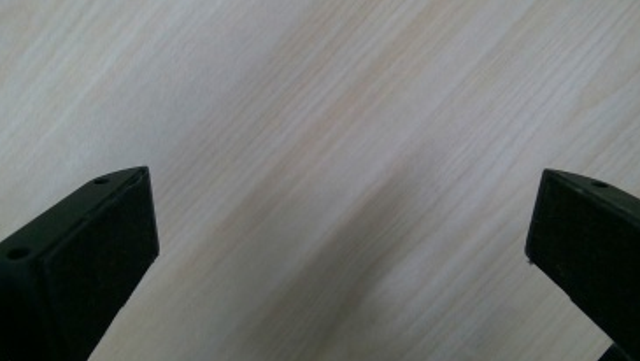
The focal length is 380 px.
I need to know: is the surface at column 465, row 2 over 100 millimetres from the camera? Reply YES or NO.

YES

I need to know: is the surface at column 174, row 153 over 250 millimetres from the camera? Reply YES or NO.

NO

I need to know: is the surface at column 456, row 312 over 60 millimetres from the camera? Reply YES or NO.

YES

